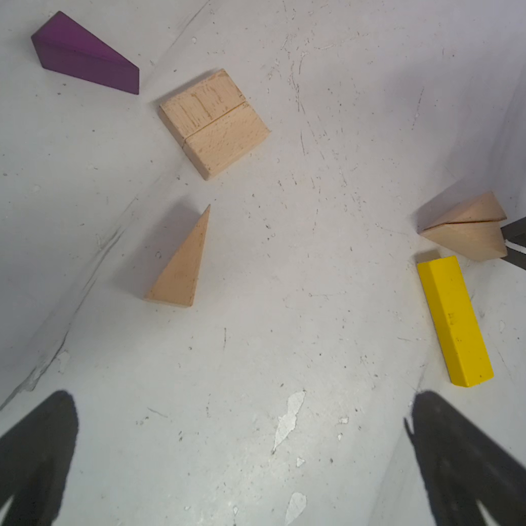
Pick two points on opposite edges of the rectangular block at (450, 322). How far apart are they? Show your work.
True size ≈ 3.3 cm
Endpoints: (435, 327), (474, 315)
Size in pixels = √((474 - 435)² + (327 - 315)²) = 41 px
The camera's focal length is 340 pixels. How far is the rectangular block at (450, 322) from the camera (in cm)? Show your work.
Depth = focal length × true size / size in pixels = 340 × 3.3 / 41 = 27.4 cm
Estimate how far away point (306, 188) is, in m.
0.266
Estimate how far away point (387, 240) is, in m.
0.278
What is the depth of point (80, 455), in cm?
18.1
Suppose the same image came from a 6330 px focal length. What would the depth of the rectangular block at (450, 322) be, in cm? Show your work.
Depth = focal length × true size / size in pixels = 6330 × 3.3 / 41 = 509.5 cm
